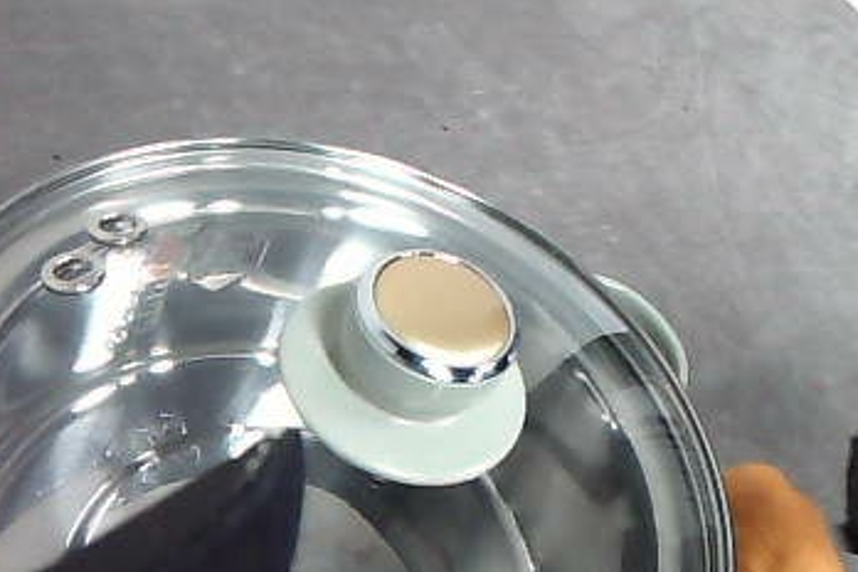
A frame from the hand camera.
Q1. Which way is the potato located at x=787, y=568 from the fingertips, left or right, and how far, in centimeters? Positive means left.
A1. -8.8

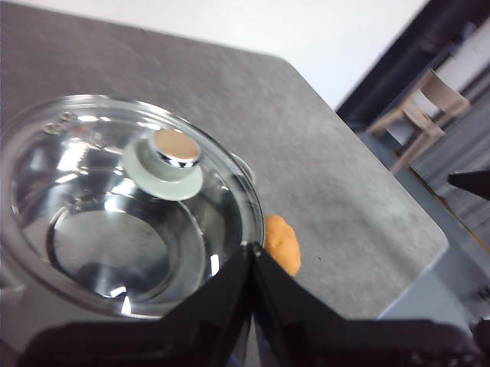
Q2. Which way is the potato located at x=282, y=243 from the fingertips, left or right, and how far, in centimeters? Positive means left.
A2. -4.5

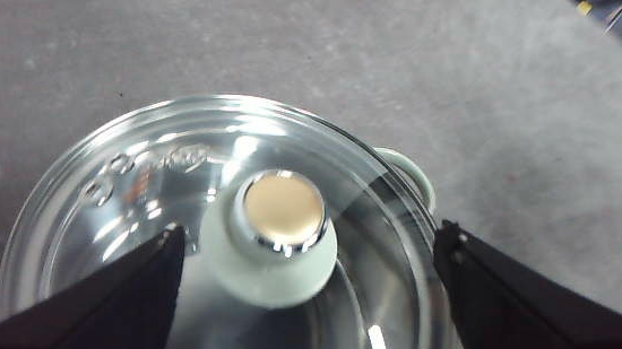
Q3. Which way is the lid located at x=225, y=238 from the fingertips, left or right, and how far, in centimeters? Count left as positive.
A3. +4.2

